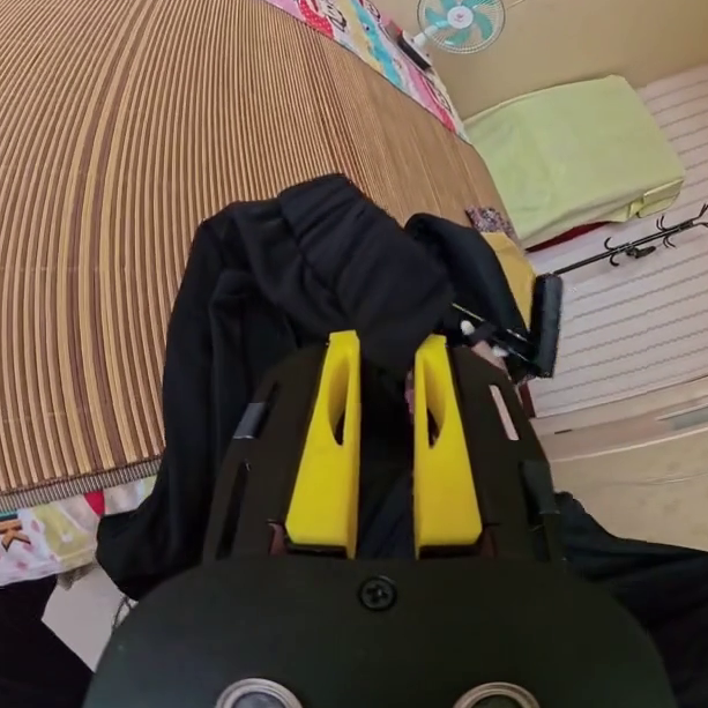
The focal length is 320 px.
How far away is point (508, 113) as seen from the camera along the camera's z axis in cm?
149.8

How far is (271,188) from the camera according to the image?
12.69 inches

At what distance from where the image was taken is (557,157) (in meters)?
1.414

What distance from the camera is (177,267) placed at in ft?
0.781

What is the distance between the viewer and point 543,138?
1.428 meters

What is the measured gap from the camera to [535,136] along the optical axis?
144.9 cm

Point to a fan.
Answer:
(460, 15)

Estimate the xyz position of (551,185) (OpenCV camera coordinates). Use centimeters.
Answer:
(110.6, -96.4, 147.3)

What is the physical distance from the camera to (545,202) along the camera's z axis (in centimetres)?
151.7

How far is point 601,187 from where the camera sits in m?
1.327

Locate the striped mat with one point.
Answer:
(43,214)

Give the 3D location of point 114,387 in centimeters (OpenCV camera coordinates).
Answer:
(-16.6, 2.4, 19.3)

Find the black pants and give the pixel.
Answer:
(296,284)
